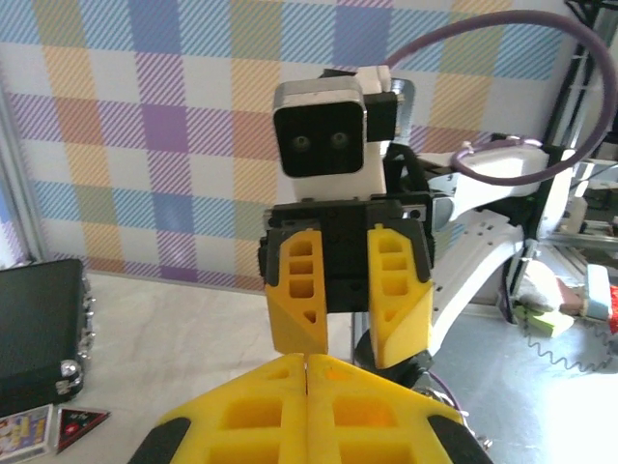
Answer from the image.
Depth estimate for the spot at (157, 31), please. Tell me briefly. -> The camera depth at the spot at (157, 31) is 0.647 metres.
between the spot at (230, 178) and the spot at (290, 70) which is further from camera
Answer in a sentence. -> Comparing the spot at (290, 70) and the spot at (230, 178), the more distant object is the spot at (230, 178).
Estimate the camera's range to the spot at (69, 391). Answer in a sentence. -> From the viewpoint of this photo, the spot at (69, 391) is 0.493 metres away.
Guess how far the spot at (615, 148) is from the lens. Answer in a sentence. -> The spot at (615, 148) has a depth from the camera of 0.621 metres.
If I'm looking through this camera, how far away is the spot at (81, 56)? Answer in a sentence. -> The distance between the lens and the spot at (81, 56) is 0.683 metres.
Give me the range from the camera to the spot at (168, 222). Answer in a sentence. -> Seen from the camera, the spot at (168, 222) lies at a depth of 0.812 metres.
